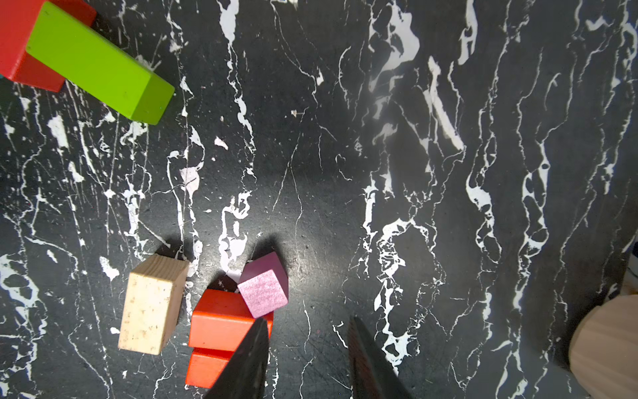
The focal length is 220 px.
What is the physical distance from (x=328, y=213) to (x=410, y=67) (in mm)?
125

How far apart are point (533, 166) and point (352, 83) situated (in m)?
0.179

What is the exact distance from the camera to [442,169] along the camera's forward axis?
0.192 meters

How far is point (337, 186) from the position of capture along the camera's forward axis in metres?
0.186

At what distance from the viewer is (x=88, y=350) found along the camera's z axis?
0.194m

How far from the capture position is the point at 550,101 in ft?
0.622

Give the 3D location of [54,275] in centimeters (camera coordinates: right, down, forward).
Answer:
(-20.6, 5.5, 17.9)

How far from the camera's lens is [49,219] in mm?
170

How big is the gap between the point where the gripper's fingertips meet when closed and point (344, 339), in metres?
0.144

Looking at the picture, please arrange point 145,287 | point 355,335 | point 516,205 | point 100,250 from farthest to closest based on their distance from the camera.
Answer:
1. point 516,205
2. point 100,250
3. point 145,287
4. point 355,335

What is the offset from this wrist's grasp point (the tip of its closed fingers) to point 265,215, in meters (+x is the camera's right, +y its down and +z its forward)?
(-0.042, -0.041, 0.091)

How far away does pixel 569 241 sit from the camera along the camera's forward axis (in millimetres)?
219

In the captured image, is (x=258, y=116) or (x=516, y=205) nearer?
(x=258, y=116)

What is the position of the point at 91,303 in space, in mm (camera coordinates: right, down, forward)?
(-183, 79, 186)

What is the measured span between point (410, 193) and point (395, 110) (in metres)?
0.065

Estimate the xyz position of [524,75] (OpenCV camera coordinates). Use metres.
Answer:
(0.176, -0.097, 0.183)

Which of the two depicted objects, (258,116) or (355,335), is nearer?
(355,335)

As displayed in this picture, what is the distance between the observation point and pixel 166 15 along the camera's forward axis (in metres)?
0.152

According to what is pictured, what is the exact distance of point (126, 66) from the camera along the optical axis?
0.423ft

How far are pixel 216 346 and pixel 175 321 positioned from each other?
49mm

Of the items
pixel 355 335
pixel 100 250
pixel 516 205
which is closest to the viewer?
pixel 355 335

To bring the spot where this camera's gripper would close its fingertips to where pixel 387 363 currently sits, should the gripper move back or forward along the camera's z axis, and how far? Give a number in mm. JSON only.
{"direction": "back", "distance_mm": 25}

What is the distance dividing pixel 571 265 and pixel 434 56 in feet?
0.786

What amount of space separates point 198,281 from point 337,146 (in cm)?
15.8

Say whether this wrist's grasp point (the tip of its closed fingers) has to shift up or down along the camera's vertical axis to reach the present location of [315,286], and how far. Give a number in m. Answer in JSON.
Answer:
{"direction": "down", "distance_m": 0.020}

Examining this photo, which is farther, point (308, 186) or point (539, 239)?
point (539, 239)

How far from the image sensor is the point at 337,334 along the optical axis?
0.214m
